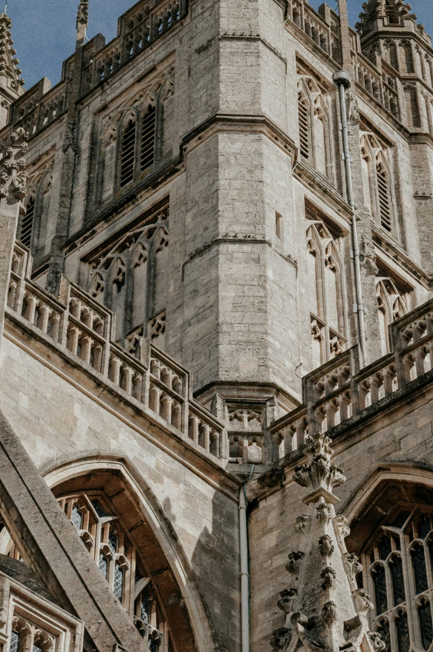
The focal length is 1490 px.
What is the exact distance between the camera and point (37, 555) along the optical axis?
1123cm

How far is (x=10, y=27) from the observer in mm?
38237

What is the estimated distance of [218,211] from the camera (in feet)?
75.4

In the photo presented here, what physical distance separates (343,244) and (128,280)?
381 centimetres

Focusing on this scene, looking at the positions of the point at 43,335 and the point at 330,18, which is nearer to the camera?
the point at 43,335

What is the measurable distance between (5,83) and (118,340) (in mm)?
12629

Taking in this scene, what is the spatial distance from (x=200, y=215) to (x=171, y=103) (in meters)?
4.73

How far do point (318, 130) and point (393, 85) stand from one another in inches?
183

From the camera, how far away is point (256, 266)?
22138 mm

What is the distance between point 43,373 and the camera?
14831 millimetres

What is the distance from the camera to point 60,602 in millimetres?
10738

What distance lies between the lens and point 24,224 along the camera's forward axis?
29.5m

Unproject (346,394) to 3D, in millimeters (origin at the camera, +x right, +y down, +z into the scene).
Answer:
(1472, 776, 16805)

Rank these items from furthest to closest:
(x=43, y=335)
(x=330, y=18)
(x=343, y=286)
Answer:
(x=330, y=18)
(x=343, y=286)
(x=43, y=335)

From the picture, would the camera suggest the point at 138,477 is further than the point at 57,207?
No

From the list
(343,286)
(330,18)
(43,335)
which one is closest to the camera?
(43,335)

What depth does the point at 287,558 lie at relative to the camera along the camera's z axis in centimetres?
1519

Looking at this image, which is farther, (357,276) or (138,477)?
(357,276)

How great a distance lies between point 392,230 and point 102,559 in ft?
46.9

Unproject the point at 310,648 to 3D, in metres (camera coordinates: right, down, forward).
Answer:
(0.62, 2.13, 9.82)

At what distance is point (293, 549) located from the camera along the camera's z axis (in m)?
15.4

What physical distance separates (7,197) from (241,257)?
23.8ft

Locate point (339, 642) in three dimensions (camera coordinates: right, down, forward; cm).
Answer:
(81, 209, 983)
